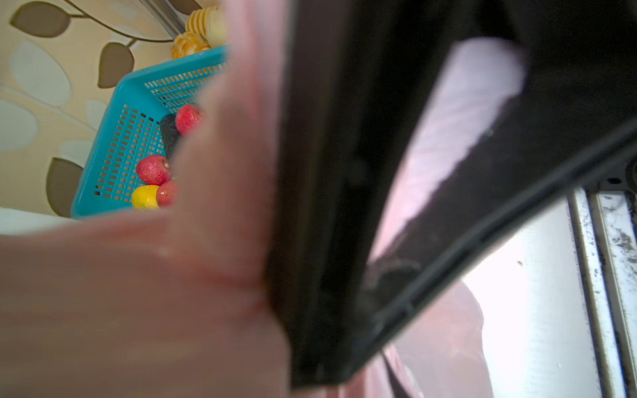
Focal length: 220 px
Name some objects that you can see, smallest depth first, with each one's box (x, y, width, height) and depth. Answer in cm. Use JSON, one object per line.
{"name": "red toy fruit", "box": [156, 180, 21, 27], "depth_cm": 36.3}
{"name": "yellow toy lemon", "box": [131, 185, 28, 24], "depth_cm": 38.2}
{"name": "red toy fruit", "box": [136, 155, 35, 31], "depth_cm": 39.7}
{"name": "red toy fruit", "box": [175, 104, 27, 32], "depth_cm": 39.9}
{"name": "teal plastic basket", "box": [71, 47, 155, 171], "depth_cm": 41.5}
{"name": "black object", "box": [160, 113, 22, 47], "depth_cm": 42.7}

